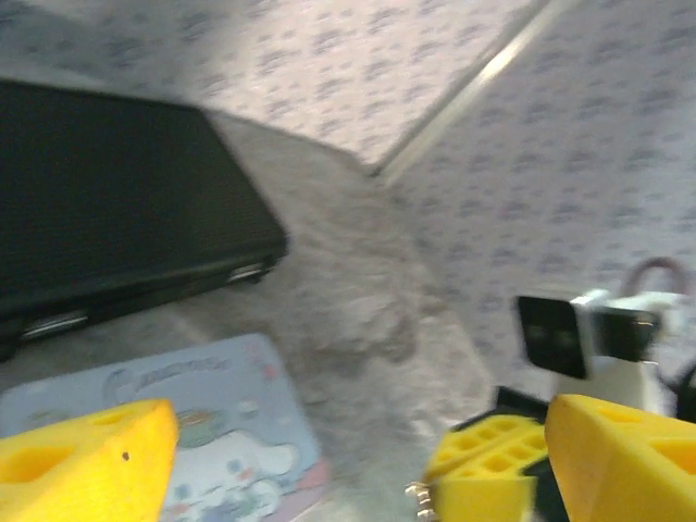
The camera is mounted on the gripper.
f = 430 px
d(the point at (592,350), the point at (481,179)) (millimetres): 652
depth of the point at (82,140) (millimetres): 345
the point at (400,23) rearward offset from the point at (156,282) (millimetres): 325
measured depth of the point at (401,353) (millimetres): 571
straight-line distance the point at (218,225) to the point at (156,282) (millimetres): 87
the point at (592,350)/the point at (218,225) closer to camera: point at (592,350)
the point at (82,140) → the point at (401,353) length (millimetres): 427
